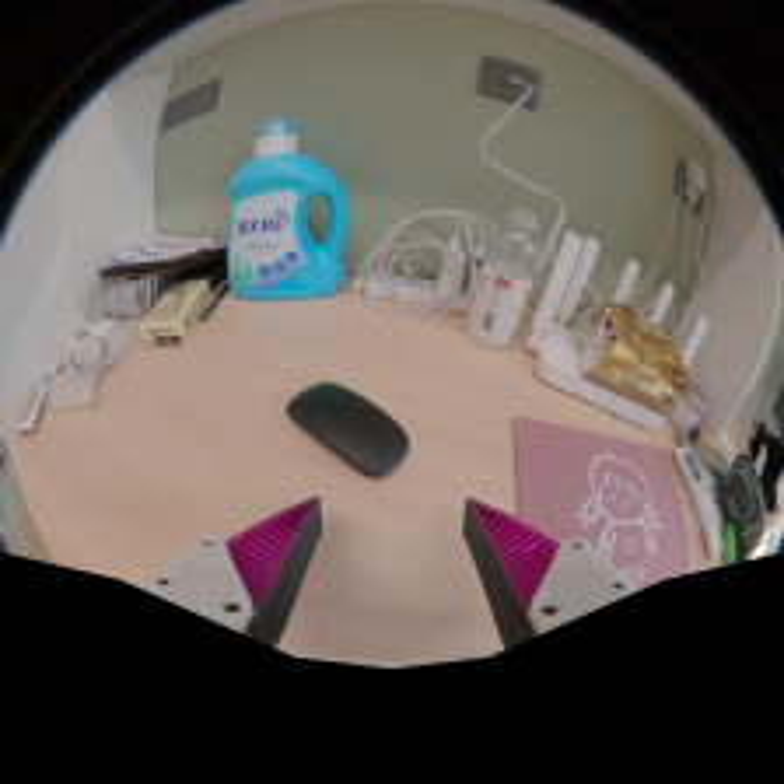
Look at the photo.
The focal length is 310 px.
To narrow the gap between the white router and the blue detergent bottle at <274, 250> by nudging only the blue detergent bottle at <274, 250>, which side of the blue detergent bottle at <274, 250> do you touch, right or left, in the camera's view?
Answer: left
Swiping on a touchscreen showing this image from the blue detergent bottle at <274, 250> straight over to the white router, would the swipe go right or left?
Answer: right
